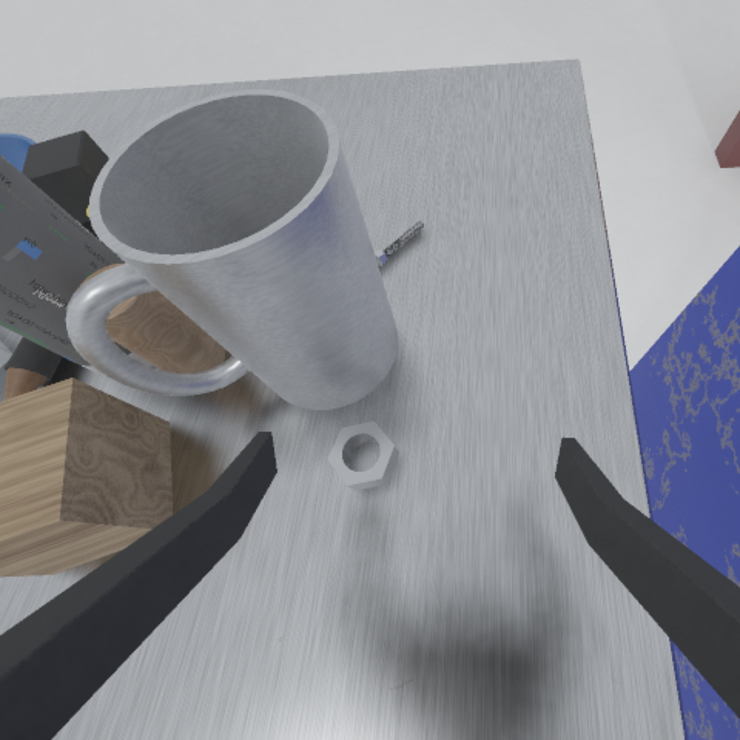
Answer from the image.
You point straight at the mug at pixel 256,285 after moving 0.045 m to the left and 0.050 m up.
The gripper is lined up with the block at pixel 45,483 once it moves 0.126 m to the left and 0.016 m down.
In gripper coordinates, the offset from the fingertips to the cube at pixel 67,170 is 0.221 m to the left, 0.093 m up and 0.173 m forward.
